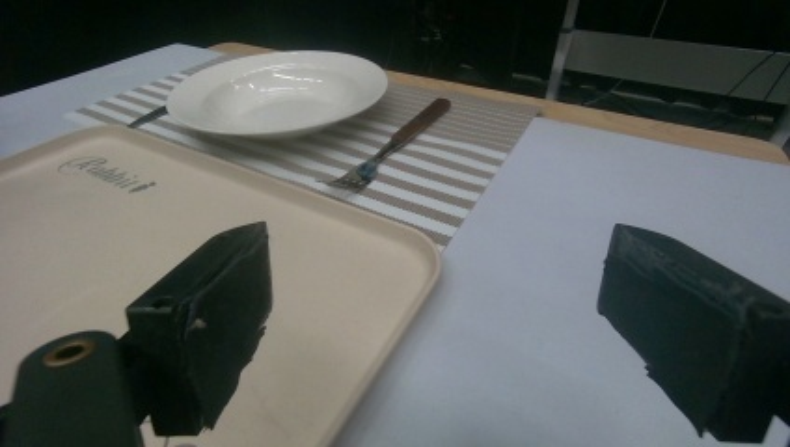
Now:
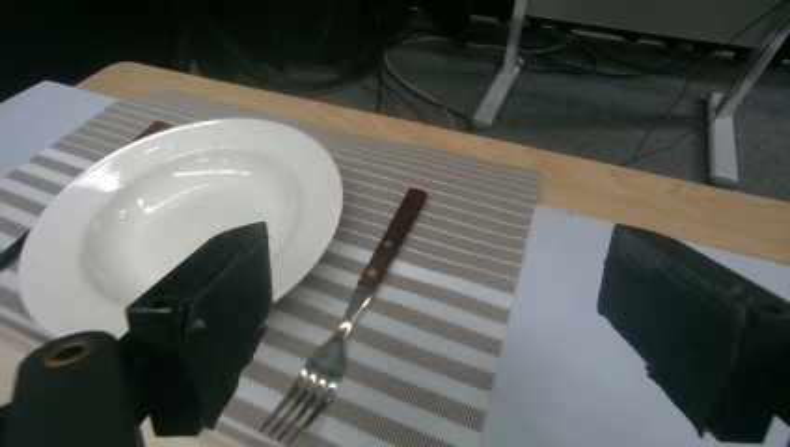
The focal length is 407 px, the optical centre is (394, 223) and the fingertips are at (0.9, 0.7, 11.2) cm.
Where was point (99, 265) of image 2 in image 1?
[216, 109]
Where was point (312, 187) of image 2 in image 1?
[364, 83]
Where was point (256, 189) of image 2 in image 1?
[325, 89]
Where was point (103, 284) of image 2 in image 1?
[218, 116]
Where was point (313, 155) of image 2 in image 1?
[369, 70]
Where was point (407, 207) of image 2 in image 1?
[433, 108]
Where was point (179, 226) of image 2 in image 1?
[273, 102]
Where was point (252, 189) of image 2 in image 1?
[322, 89]
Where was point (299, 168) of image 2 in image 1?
[357, 76]
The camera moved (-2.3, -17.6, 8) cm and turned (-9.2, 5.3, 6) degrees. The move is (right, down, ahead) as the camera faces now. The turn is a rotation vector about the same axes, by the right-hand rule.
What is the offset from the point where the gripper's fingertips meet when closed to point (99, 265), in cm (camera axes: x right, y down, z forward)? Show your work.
In image 1: (216, 109)
Lens distortion: small
Without the rotation = (216, 109) rotated by (9.2, -5.3, -6) degrees = (141, 51)
Disparity in y = 51 - 265 = -214 px
Pixels from centre = 51 - 223 = -172 px
Depth = (focal length × move down - pixels from centre × move ahead) / disparity = (407 × (-17.6) - (-172) × 8) / (-214) = (-7163.2 - (-1376)) / (-214) = -5787.2 / (-214) = 27.0 cm
Right of the camera ≈ -19.8 cm
Down from the camera ≈ 2.8 cm
Offset = (right, down, depth) - fingertips = (-19.8, 2.8, 27.0) - (0.9, 0.7, 11.2) = (-20.7, 2.1, 15.8) cm
Would the fingertips close on that exact spot? no
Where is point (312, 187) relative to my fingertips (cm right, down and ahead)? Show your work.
In image 1: (364, 83)
Lens distortion: small
Without the rotation = (364, 83) rotated by (9.2, -5.3, -6) degrees = (303, 9)
Disparity in y = 9 - 187 = -178 px
Pixels from centre = 9 - 223 = -214 px
Depth = (focal length × move down - pixels from centre × move ahead) / disparity = (407 × (-17.6) - (-214) × 8) / (-178) = (-7163.2 - (-1712)) / (-178) = -5451.2 / (-178) = 30.6 cm
Right of the camera = (x - centre x) × depth / focal length = (312 - 394) × 30.6 / 407 = -6.2 cm
Down from the camera = (y - centre y) × depth / focal length = (187 - 223) × 30.6 / 407 = -2.7 cm
Offset = (right, down, depth) - fingertips = (-6.2, -2.7, 30.6) - (0.9, 0.7, 11.2) = (-7.1, -3.4, 19.4) cm
Would the fingertips close on that exact spot? no
